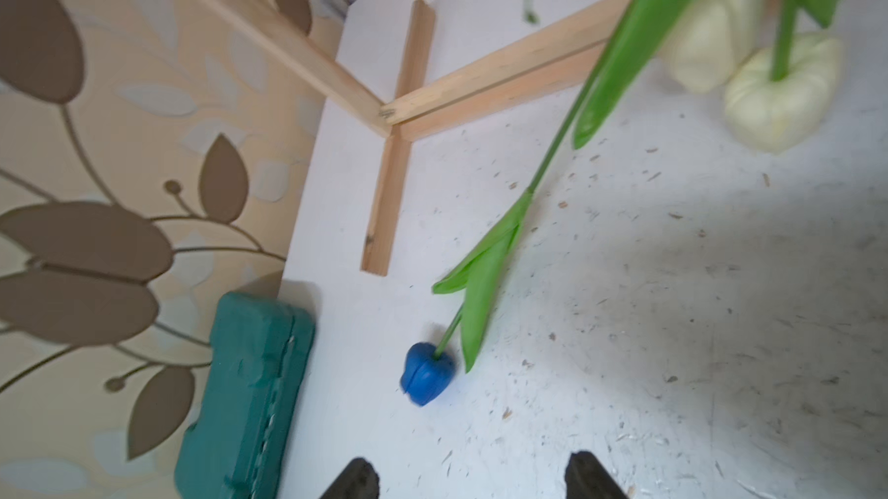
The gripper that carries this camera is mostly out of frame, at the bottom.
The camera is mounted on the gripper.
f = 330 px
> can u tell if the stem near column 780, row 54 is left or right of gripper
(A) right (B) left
A
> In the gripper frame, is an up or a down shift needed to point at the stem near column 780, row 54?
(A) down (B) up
B
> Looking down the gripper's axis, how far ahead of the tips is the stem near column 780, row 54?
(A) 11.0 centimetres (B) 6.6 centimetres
A
